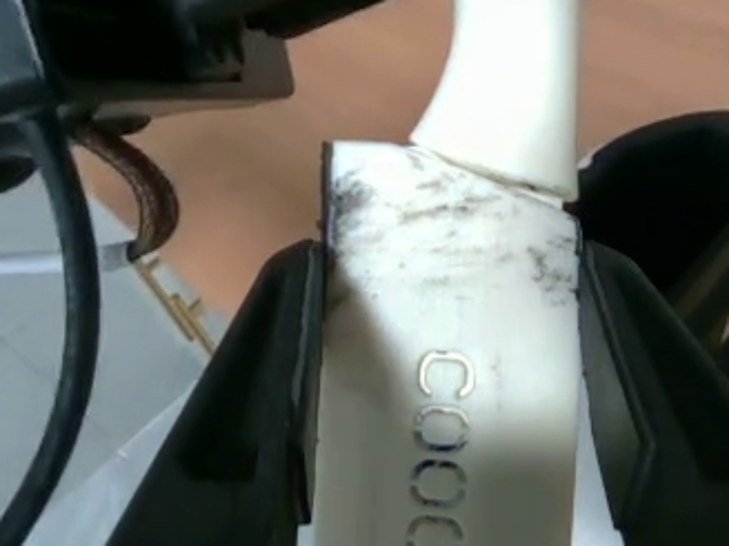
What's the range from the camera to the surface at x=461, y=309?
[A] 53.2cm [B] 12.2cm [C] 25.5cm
B
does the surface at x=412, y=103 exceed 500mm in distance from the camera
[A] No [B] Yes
B
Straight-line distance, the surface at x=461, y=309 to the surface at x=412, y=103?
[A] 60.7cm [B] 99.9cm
A
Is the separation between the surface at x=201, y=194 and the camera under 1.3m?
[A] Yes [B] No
A
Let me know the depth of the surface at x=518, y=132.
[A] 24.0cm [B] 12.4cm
B
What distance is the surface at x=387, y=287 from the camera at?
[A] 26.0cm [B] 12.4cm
B
